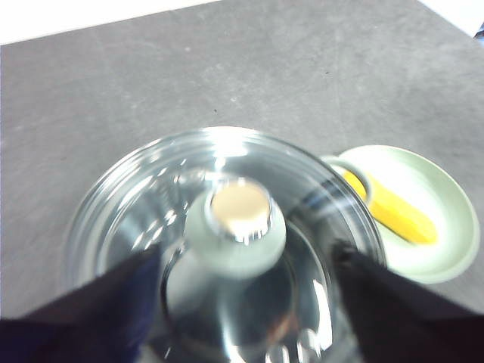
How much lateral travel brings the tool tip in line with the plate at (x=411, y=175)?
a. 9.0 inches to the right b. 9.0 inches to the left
a
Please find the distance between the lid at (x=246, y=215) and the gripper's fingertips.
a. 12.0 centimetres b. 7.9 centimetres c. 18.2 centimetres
b
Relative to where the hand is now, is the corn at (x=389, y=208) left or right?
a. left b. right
b
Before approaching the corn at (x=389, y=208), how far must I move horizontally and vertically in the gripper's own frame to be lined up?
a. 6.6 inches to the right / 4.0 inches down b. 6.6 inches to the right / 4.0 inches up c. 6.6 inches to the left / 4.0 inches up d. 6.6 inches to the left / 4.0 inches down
a
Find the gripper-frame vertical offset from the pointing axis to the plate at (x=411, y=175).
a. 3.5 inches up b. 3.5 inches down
b
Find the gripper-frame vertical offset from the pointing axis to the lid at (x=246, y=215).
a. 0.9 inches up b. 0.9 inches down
b
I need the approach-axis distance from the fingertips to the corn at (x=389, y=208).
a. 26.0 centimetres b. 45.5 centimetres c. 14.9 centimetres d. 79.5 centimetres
a
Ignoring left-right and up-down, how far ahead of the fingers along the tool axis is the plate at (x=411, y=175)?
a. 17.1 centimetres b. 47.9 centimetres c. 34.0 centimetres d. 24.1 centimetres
c
